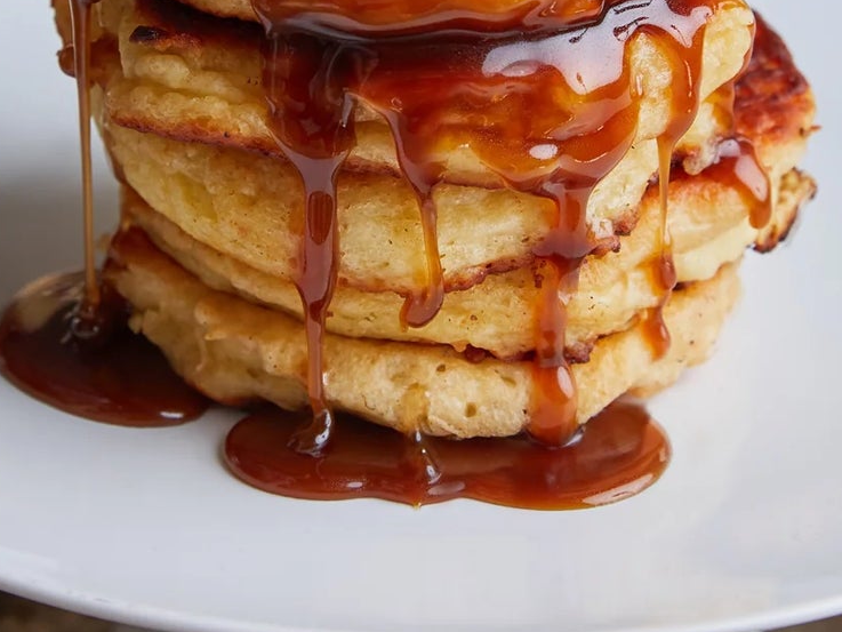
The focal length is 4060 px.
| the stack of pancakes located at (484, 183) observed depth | 58.4 centimetres |
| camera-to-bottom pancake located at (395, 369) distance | 60.0 centimetres |
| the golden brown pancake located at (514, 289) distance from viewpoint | 59.9 centimetres |
